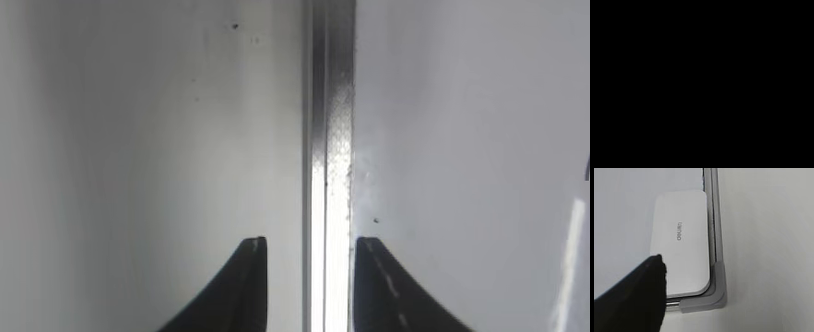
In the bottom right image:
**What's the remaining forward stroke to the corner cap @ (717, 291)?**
about 15.3 centimeters

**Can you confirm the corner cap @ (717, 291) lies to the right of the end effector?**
no

